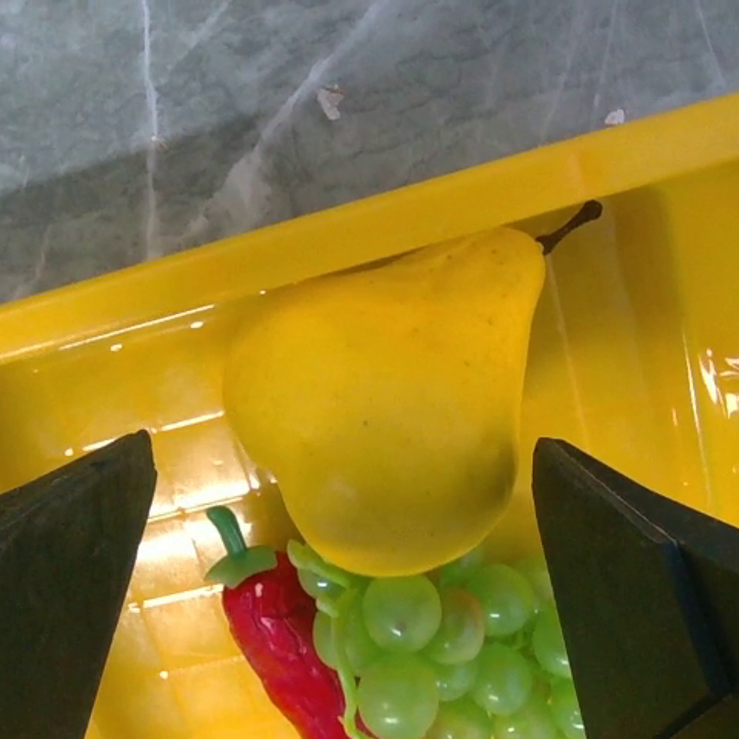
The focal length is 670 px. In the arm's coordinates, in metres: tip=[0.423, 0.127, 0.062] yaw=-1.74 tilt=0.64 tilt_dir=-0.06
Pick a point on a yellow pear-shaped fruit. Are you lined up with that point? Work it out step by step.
Yellow pear-shaped fruit: pixel (384, 401)
Going straight down, the gripper lands at: (343, 450)
Error right in the picture ≈ 0.010 m
Error up in the picture ≈ 0.016 m
Picture right, in the arm's axes = (cos(yaw), sin(yaw)) = (cos(-1.74), sin(-1.74)) = (-0.168, -0.986)
Picture up, in the arm's axes = (-sin(yaw), cos(yaw)) = (0.986, -0.168)
Move = error right * picture right + error up * picture up = 0.010 * (-0.168, -0.986) + 0.016 * (0.986, -0.168) = (0.014, -0.013) m
Goal = tip + move = (0.423, 0.127) + (0.014, -0.013) = (0.437, 0.114) m
Distance to move = sqrt(0.014^2 + (-0.013)^2) = 0.019 m
Lined up (within 0.02 m)? 0.019 < 0.02, so yes
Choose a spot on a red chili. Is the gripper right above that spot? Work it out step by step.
Red chili: pixel (282, 648)
Going straight down, the gripper lands at: (343, 450)
Error right in the picture ≈ -0.020 m
Error up in the picture ≈ -0.068 m
Picture right, in the arm's axes = (cos(yaw), sin(yaw)) = (cos(-1.74), sin(-1.74)) = (-0.168, -0.986)
Picture up, in the arm's axes = (-sin(yaw), cos(yaw)) = (0.986, -0.168)
Move = error right * picture right + error up * picture up = -0.020 * (-0.168, -0.986) + (-0.068) * (0.986, -0.168) = (-0.064, 0.031) m
Goal = tip + move = (0.423, 0.127) + (-0.064, 0.031) = (0.359, 0.158) m
Distance to move = sqrt((-0.064)^2 + 0.031^2) = 0.071 m
Lined up (within 0.02 m)? 0.071 >= 0.02, so no
